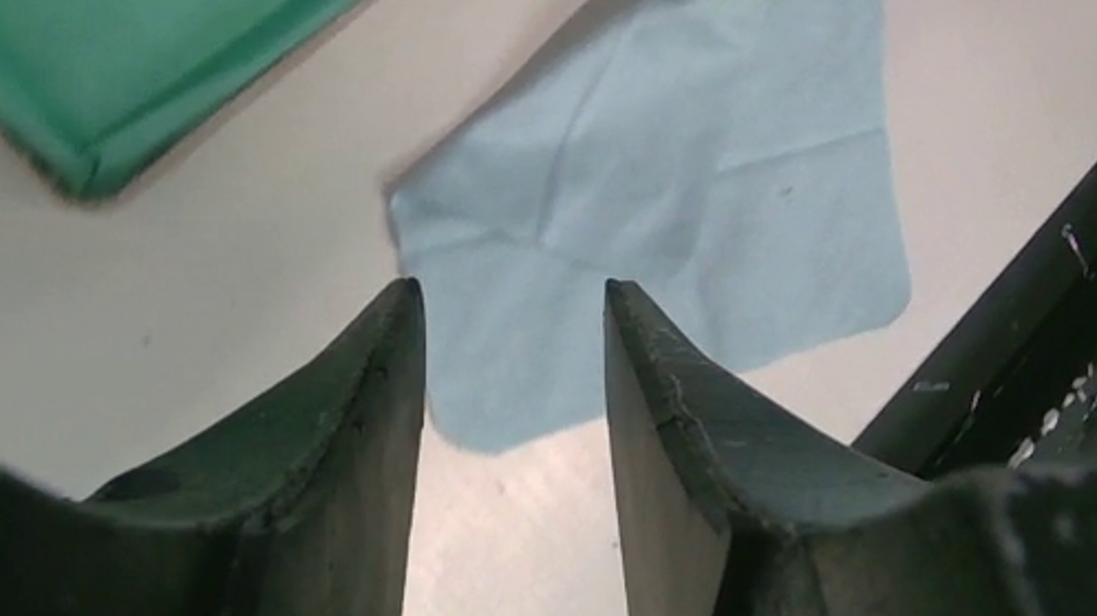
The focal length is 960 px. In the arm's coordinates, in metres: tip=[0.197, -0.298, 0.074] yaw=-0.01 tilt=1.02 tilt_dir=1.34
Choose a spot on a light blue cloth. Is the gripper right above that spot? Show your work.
Light blue cloth: pixel (678, 168)
Where the gripper would land: (415, 298)
Gap right in the picture ~ 0.066 m
Gap up in the picture ~ 0.032 m
Picture right, in the arm's axes = (cos(yaw), sin(yaw)) = (cos(-0.01), sin(-0.01)) = (1.000, -0.010)
Picture up, in the arm's axes = (-sin(yaw), cos(yaw)) = (0.010, 1.000)
Move = gap right * picture right + gap up * picture up = 0.066 * (1.000, -0.010) + 0.032 * (0.010, 1.000) = (0.066, 0.031) m
Target = tip + move = (0.197, -0.298) + (0.066, 0.031) = (0.263, -0.267) m
Distance to move = sqrt(0.066**2 + 0.031**2) = 0.073 m
Lined up (within 0.02 m)? 0.073 >= 0.02, so no
